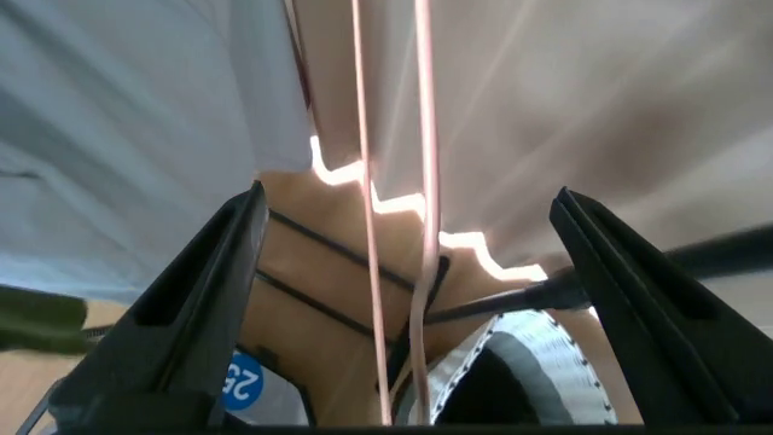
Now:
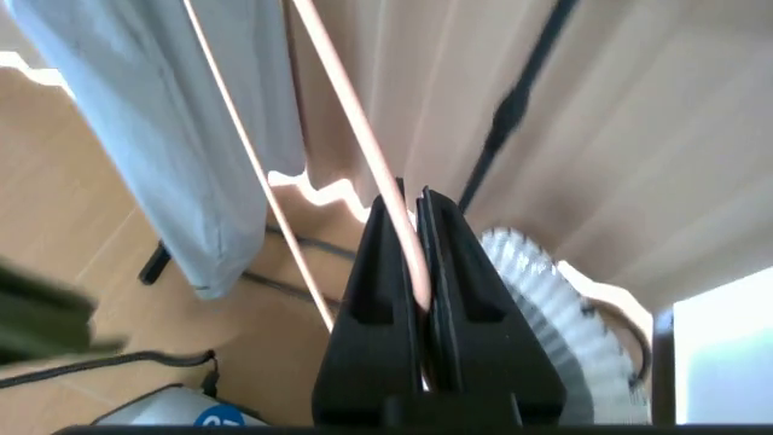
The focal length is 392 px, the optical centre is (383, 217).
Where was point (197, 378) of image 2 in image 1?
hidden
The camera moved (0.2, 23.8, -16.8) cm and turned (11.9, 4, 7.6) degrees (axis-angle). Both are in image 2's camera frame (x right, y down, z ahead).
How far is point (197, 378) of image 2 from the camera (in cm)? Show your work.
Same point in image 1: hidden, so can't triangulate
Depth ≈ 102.0 cm
